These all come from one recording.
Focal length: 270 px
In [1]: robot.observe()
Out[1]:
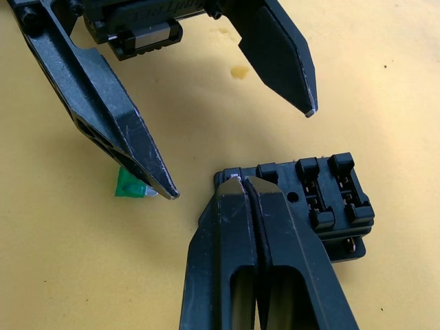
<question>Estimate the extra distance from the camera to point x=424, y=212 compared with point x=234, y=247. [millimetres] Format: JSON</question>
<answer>{"value_mm": 105}</answer>
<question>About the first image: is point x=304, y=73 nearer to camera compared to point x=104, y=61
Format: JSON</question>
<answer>{"value": false}</answer>
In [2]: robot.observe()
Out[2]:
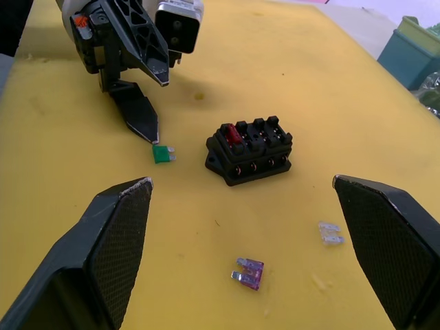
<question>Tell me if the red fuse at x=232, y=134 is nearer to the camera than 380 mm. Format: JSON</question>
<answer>{"value": true}</answer>
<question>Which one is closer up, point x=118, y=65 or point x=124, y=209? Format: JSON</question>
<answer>{"value": "point x=124, y=209"}</answer>
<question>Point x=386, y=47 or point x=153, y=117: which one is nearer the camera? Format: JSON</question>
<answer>{"value": "point x=153, y=117"}</answer>
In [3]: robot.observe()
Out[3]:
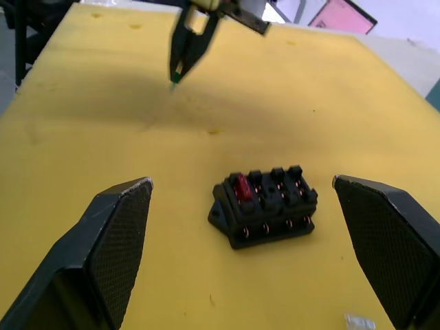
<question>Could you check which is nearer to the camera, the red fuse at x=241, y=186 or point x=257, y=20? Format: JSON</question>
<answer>{"value": "red fuse at x=241, y=186"}</answer>
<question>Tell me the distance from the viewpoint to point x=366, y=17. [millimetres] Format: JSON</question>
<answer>{"value_mm": 897}</answer>
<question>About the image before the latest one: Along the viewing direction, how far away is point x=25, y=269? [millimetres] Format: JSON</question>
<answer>{"value_mm": 155}</answer>
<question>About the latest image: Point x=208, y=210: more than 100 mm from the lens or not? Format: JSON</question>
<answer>{"value": true}</answer>
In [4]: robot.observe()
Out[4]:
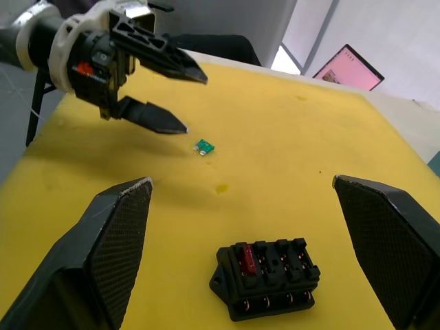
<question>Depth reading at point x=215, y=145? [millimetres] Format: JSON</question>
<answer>{"value_mm": 320}</answer>
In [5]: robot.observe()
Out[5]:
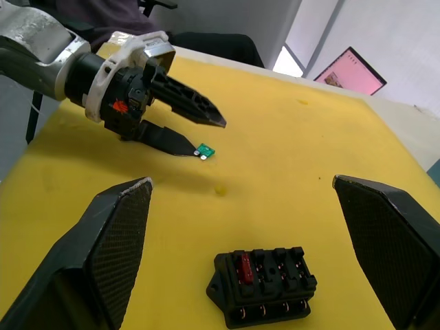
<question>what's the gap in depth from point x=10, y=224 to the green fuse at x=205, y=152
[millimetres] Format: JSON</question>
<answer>{"value_mm": 113}</answer>
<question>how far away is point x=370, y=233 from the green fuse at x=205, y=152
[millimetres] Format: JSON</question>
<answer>{"value_mm": 237}</answer>
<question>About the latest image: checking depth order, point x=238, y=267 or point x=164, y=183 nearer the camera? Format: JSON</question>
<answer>{"value": "point x=238, y=267"}</answer>
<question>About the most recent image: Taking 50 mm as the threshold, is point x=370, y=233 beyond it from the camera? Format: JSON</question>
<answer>{"value": true}</answer>
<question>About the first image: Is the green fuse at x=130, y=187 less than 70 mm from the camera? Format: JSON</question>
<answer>{"value": false}</answer>
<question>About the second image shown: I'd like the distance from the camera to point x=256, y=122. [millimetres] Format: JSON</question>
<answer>{"value_mm": 235}</answer>
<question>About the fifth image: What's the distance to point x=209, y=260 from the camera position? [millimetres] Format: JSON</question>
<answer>{"value_mm": 215}</answer>
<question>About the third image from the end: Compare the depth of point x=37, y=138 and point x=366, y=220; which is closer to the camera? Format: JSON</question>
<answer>{"value": "point x=366, y=220"}</answer>
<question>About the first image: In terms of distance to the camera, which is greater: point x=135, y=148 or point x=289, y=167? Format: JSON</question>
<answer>{"value": "point x=289, y=167"}</answer>
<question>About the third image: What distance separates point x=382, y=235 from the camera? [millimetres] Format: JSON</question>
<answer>{"value_mm": 75}</answer>
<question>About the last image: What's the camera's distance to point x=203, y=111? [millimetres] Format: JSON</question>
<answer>{"value_mm": 245}</answer>
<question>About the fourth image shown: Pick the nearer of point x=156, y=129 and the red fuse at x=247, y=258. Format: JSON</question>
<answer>{"value": "red fuse at x=247, y=258"}</answer>
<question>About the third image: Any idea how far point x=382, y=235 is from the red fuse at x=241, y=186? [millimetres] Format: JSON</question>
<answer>{"value_mm": 106}</answer>
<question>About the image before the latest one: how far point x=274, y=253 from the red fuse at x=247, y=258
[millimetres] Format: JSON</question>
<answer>{"value_mm": 28}</answer>
